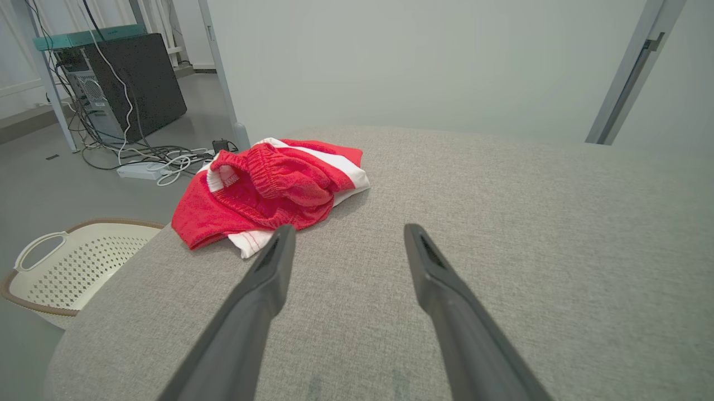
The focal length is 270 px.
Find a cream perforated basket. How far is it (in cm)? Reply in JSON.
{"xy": [63, 274], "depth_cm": 58.5}
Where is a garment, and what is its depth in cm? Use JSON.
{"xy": [269, 187], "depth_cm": 21.7}
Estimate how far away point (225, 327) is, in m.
0.06
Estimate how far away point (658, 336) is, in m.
0.16
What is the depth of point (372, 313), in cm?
18.5
